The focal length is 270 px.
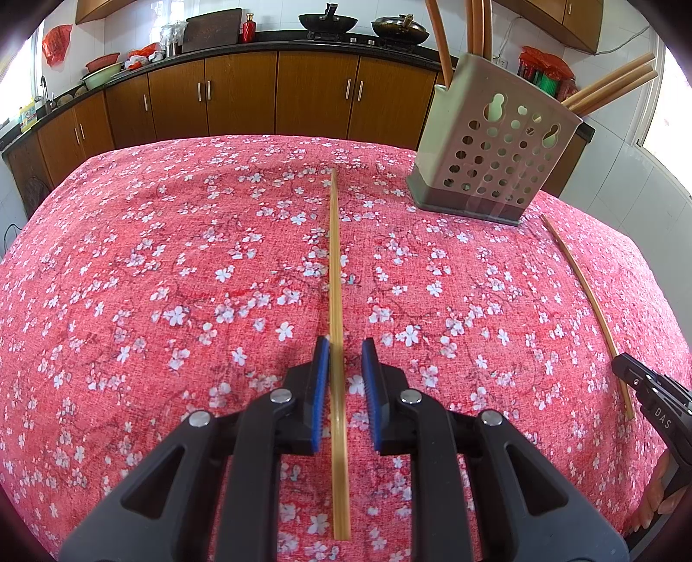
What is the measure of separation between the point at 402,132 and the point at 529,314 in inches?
52.39

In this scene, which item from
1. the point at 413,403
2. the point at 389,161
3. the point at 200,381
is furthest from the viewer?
the point at 389,161

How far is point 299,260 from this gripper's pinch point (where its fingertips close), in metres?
0.064

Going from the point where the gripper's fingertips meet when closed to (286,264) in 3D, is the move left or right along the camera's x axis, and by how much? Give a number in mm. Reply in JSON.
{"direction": "left", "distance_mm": 35}

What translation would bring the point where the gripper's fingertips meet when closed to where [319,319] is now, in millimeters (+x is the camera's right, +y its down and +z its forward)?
(-13, -15, 9)

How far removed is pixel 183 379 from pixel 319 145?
27.5 cm

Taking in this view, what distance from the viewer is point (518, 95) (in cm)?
12.8

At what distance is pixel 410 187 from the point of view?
239mm

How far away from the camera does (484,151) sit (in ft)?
0.580

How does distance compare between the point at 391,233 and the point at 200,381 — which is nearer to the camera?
the point at 200,381

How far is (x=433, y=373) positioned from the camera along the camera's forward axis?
0.127 metres

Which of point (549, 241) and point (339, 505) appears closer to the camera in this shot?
point (339, 505)

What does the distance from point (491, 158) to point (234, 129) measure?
4.591 ft

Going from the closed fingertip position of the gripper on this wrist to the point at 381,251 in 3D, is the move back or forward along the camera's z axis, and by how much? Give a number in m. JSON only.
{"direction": "forward", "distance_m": 0.048}

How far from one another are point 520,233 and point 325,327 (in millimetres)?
231

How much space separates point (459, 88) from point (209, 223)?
20.8 cm

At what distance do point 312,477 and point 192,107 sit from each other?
158.3 cm

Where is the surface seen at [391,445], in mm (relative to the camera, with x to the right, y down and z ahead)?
(14, 47, 65)

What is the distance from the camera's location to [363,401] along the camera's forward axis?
11.5 cm

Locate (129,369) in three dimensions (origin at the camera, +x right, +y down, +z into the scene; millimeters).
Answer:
(-113, 46, 100)

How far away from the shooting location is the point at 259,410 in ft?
0.222

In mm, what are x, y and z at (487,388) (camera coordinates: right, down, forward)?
(79, 59, 123)

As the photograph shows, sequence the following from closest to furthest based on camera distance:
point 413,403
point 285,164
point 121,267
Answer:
point 413,403 → point 121,267 → point 285,164

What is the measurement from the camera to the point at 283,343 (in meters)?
0.128

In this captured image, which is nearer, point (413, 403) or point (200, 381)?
point (413, 403)

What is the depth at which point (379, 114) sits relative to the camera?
1.135 meters

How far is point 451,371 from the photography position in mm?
128
